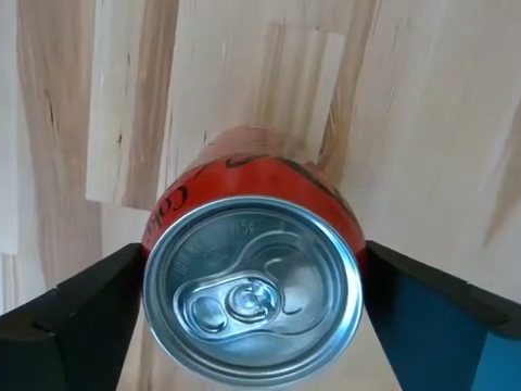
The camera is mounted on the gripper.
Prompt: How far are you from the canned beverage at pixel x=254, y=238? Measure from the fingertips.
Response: Close to 27 mm.

